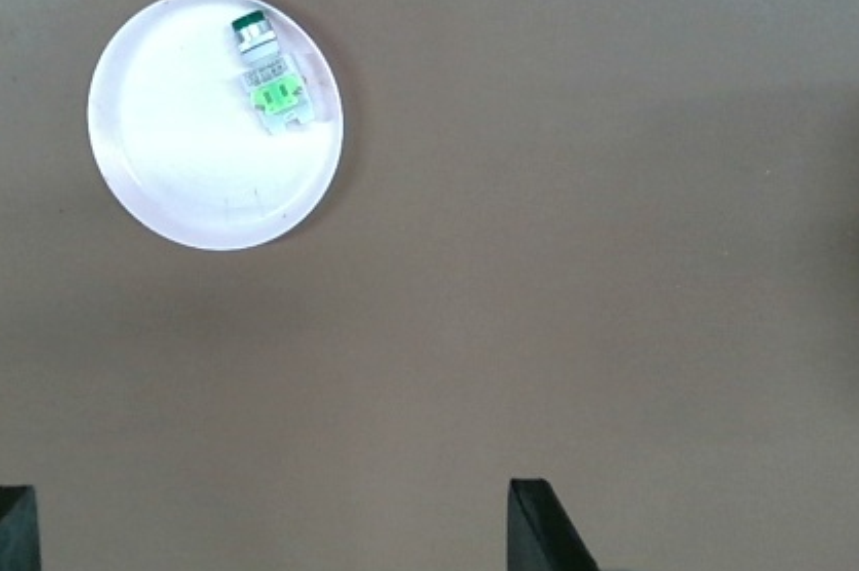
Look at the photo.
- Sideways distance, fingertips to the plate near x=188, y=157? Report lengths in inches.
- Close to 3.7 inches to the left.
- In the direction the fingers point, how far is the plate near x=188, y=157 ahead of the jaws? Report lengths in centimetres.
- 42.8 centimetres or so.
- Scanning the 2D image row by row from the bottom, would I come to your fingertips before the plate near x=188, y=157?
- Yes.
